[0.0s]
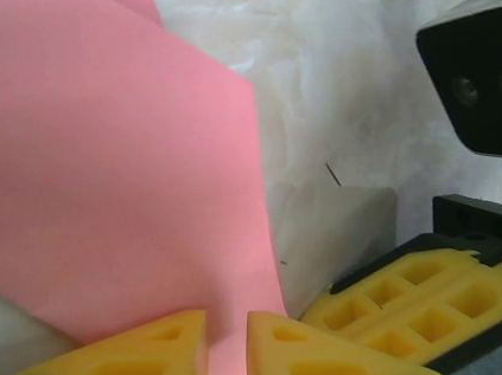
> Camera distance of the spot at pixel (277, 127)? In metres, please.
0.115 meters
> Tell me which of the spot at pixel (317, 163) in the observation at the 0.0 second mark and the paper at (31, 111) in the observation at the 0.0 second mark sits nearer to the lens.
The paper at (31, 111) in the observation at the 0.0 second mark
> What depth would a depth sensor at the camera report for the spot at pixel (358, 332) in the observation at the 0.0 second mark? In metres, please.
0.105 meters
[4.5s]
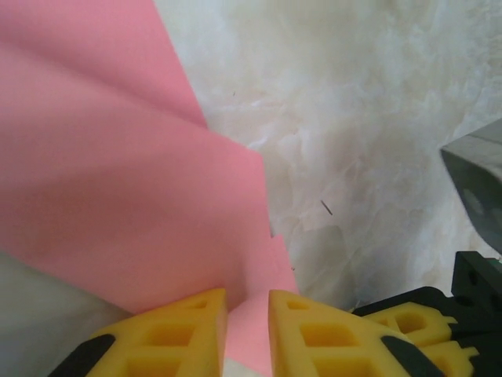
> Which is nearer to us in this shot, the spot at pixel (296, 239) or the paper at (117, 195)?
The paper at (117, 195)
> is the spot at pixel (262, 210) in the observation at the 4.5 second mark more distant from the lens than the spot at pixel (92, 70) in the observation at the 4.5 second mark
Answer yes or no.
Yes
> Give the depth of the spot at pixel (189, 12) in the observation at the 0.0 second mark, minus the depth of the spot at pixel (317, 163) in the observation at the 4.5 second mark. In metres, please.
-0.033 meters
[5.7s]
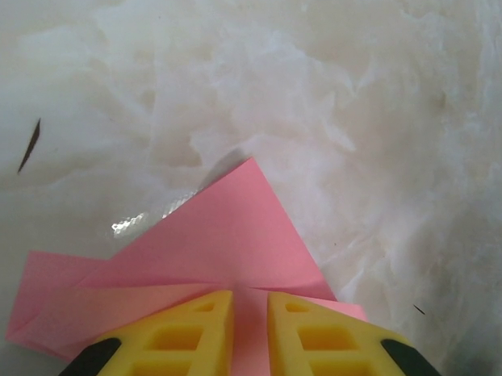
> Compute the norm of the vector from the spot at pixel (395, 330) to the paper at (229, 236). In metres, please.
0.093 meters
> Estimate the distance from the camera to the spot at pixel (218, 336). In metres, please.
0.065 meters
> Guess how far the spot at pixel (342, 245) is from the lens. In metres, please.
0.124 meters
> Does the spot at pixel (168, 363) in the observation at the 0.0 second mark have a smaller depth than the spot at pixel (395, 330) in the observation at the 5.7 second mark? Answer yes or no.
Yes
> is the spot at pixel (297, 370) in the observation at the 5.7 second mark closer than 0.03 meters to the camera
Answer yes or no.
No
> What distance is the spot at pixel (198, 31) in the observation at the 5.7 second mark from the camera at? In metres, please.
0.099 meters
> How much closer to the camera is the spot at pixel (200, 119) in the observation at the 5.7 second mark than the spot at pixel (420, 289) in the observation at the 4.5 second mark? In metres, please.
0.026 meters
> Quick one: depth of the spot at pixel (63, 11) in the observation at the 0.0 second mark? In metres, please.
0.072 meters
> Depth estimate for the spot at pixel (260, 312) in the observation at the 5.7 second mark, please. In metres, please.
0.102 meters
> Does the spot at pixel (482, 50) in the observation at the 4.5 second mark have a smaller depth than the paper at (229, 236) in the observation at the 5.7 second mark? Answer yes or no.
No
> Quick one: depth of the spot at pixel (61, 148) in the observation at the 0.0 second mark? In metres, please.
0.075 meters
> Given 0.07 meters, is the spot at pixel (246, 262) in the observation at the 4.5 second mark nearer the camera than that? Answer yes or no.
No
